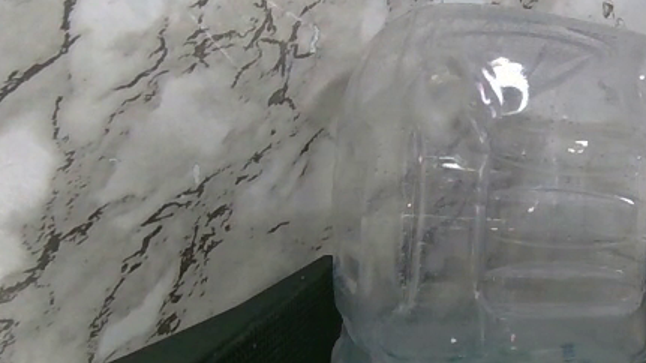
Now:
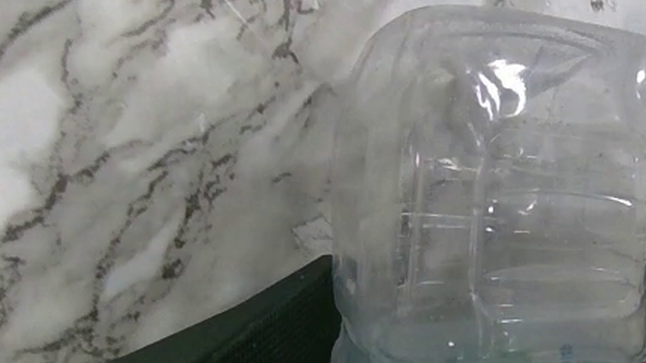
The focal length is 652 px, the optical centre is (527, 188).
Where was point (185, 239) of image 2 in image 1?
[180, 293]
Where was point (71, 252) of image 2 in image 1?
[64, 311]
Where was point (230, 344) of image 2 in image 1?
on the gripper
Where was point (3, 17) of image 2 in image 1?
out of view
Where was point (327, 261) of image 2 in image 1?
on the gripper
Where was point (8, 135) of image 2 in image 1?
out of view
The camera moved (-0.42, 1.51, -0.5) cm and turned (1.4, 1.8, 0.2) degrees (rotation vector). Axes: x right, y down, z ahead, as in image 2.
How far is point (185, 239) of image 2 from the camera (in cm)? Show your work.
Same point in image 1: (180, 293)
Lens distortion: small
With the camera's turn undone = (180, 293) rotated by (-1.4, -1.8, -0.2) degrees = (152, 313)
Disparity in y = 313 - 239 = 74 px
Pixels from centre = 313 - 188 = 125 px
Depth = (focal length * move down - pixels from centre * move ahead) / disparity = (652 * 1.51 - 125 * (-0.5)) / 74 = (984.52 - (-62.5)) / 74 = 1047.02 / 74 = 14.1 cm
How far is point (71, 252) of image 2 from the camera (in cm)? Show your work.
Same point in image 1: (64, 311)
Lens distortion: too large to triangulate
Depth by eye: about 12.9 cm
